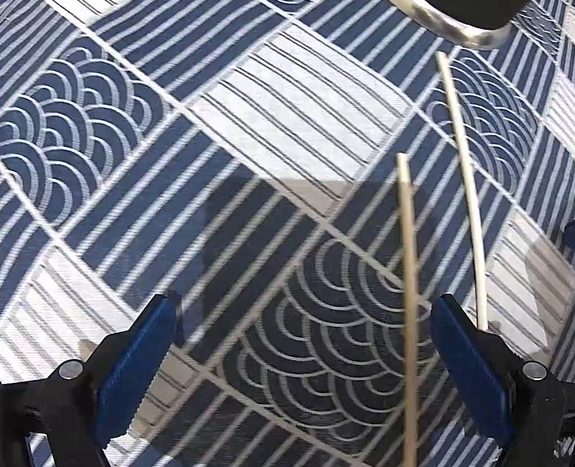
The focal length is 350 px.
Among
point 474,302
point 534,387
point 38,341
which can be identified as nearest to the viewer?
point 534,387

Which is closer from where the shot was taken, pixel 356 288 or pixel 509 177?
pixel 356 288

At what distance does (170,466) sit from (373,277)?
115 millimetres

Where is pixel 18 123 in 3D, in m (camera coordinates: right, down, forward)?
(-0.125, -0.047, 0.119)

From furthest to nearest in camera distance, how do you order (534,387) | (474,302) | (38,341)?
1. (474,302)
2. (38,341)
3. (534,387)

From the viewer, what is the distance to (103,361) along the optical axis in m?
0.075

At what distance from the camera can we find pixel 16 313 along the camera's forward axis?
109 mm

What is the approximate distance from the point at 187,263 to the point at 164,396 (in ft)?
0.173

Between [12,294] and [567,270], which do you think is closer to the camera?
[12,294]

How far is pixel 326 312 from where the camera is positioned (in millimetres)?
132

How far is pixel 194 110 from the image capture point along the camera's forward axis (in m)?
0.134

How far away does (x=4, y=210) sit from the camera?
0.373ft

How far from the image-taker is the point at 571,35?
20.7 cm

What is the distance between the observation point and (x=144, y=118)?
130mm

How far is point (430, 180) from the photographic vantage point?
0.489 ft

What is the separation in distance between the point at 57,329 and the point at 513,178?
23.0cm

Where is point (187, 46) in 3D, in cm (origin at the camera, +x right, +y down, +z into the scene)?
(-4.7, -8.5, 13.9)

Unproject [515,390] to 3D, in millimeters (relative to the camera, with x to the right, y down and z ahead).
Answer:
(53, 39, 64)

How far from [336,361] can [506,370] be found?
7.2cm

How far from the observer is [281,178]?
0.137m

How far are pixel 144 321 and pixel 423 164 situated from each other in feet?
0.433

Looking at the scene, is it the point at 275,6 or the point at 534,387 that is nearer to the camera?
the point at 534,387

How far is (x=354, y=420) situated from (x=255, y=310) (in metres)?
0.063
